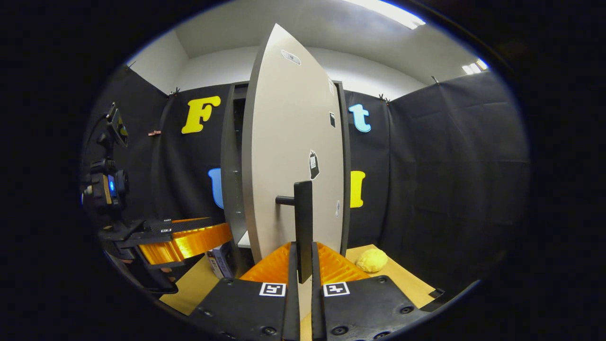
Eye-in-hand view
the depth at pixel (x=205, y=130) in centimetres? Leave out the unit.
76.5
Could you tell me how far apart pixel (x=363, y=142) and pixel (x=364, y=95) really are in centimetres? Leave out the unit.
49.5
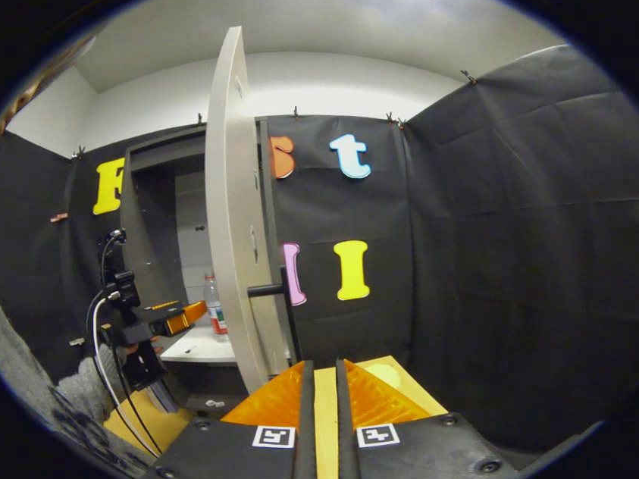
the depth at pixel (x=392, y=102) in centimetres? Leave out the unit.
121.0
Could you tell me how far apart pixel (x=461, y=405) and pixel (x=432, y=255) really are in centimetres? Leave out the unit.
89.0
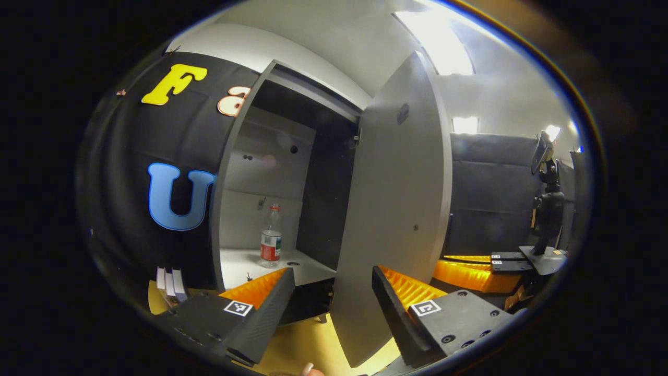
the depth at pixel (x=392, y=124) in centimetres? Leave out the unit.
34.2
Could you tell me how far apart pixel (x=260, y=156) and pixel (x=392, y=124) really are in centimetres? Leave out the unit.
48.4
